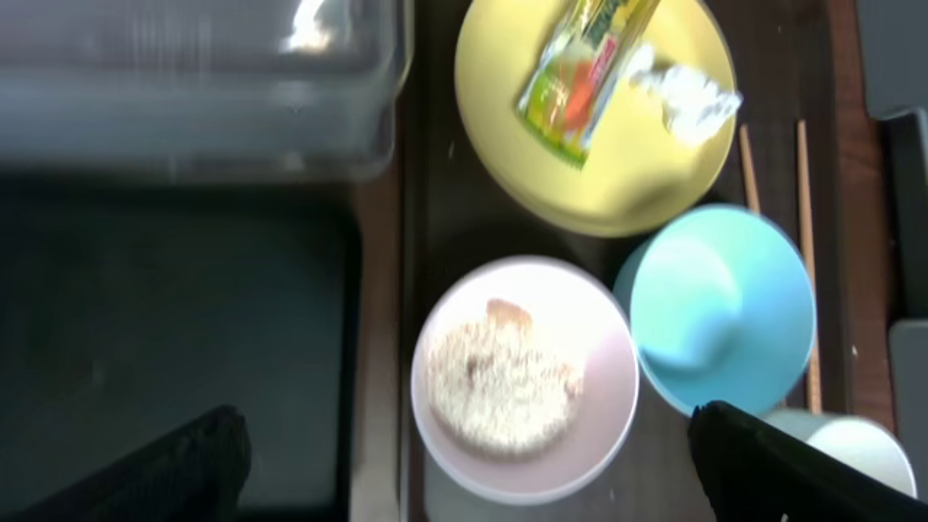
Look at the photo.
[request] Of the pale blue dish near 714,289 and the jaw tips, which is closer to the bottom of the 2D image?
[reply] The jaw tips
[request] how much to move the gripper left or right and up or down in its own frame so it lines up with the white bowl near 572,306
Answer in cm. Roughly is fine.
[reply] Right 6 cm, down 7 cm
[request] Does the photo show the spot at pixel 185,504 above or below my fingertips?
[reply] Below
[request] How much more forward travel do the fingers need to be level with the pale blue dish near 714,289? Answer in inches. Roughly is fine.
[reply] ~8 in
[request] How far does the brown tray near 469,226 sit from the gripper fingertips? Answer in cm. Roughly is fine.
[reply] ~20 cm
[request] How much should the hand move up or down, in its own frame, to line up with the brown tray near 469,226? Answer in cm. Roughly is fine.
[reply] Down 3 cm
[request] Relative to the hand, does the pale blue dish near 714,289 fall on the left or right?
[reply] Right
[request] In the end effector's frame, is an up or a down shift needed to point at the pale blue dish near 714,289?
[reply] Down
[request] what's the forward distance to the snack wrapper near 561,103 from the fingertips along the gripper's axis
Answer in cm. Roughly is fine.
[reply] ~24 cm
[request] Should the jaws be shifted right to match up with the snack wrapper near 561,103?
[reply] Yes
